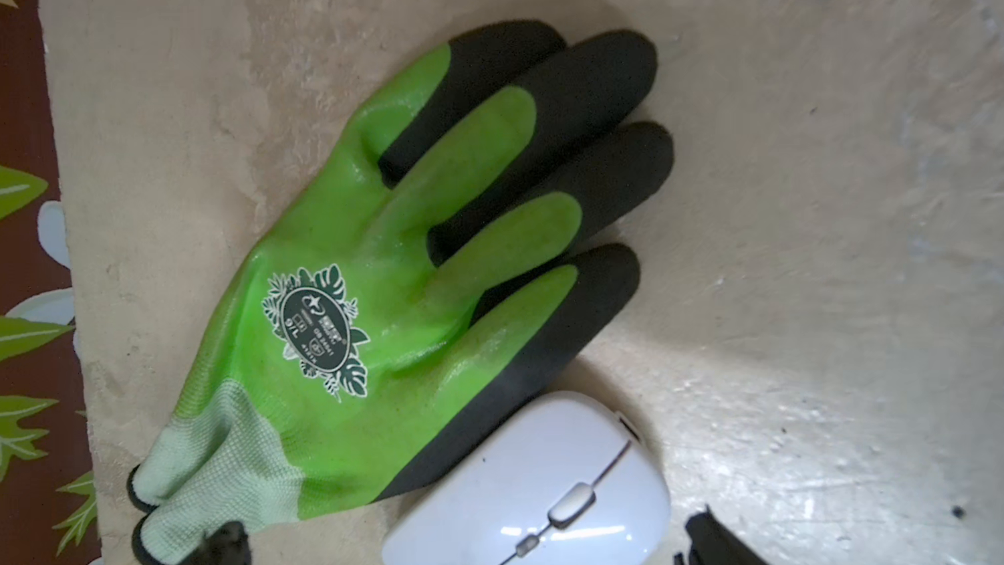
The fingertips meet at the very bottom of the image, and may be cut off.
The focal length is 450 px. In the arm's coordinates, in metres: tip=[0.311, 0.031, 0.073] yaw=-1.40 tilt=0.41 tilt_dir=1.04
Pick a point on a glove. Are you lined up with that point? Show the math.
Glove: pixel (392, 247)
Going straight down, the gripper lands at: (522, 438)
Offset right in the image ~ -0.039 m
Offset up in the image ~ 0.053 m
Image right, in the arm's axes = (cos(yaw), sin(yaw)) = (cos(-1.40), sin(-1.40)) = (0.170, -0.985)
Image up, in the arm's axes = (-sin(yaw), cos(yaw)) = (0.985, 0.170)
Move = offset right * image right + offset up * image up = -0.039 * (0.170, -0.985) + 0.053 * (0.985, 0.170) = (0.046, 0.047) m
Target = tip + move = (0.311, 0.031) + (0.046, 0.047) = (0.357, 0.078) m
Distance to move = sqrt(0.046**2 + 0.047**2) = 0.066 m
Lined up (within 0.02 m)? 0.066 >= 0.02, so no
